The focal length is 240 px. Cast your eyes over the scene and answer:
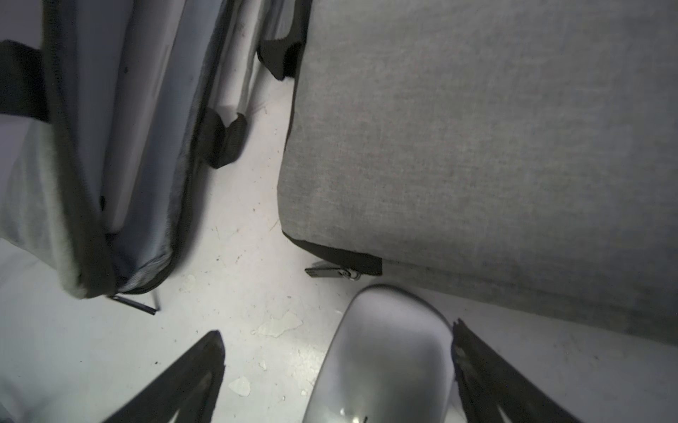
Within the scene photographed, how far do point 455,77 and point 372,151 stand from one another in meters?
0.051

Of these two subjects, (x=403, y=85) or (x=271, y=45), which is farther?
(x=271, y=45)

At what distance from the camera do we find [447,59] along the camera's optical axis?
0.117 meters

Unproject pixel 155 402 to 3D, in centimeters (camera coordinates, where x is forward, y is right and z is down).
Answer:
(6.3, -4.8, 4.8)

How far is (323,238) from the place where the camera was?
0.420 feet

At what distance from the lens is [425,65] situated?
121mm

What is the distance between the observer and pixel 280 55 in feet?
0.529

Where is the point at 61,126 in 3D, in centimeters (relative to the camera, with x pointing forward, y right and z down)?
(14.0, -16.2, -4.6)

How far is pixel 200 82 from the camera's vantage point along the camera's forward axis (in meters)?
0.186

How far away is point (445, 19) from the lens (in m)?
0.121

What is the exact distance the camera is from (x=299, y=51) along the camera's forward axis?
0.156m

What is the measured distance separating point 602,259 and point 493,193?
0.040 meters

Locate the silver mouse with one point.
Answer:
[381,359]

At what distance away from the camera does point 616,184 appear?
86mm

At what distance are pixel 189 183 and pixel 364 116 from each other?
148mm

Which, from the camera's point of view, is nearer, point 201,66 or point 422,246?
point 422,246

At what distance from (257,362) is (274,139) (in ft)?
0.492

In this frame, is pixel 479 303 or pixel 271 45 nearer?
pixel 479 303
